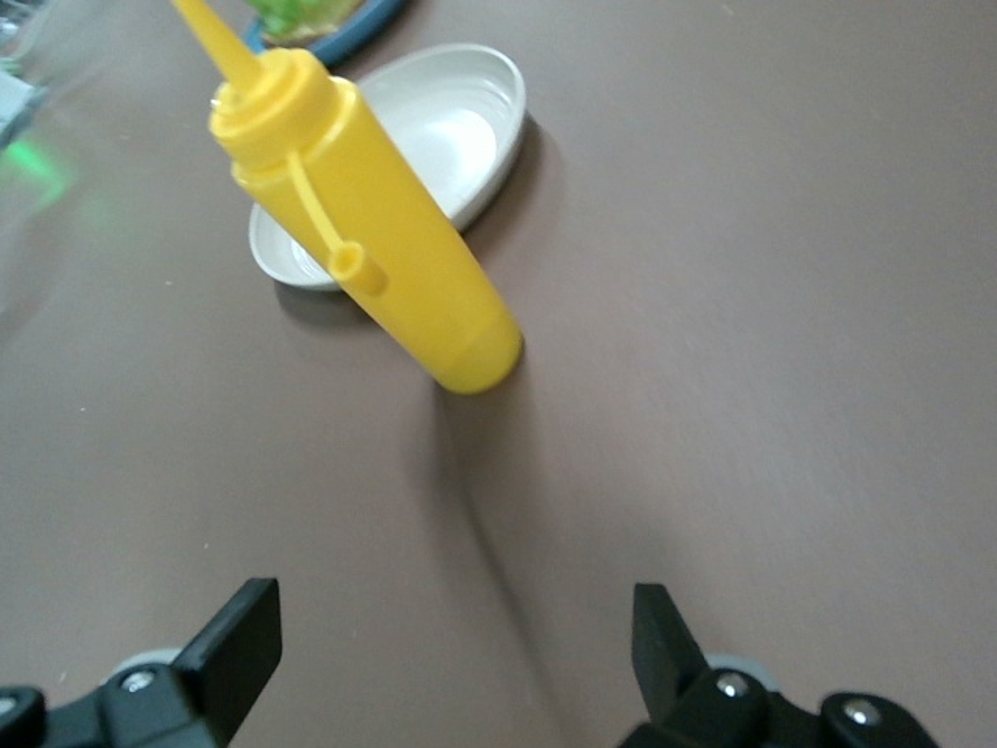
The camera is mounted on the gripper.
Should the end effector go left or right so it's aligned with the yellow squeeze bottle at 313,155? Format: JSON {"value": "left"}
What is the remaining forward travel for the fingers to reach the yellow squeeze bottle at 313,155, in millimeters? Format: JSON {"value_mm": 26}
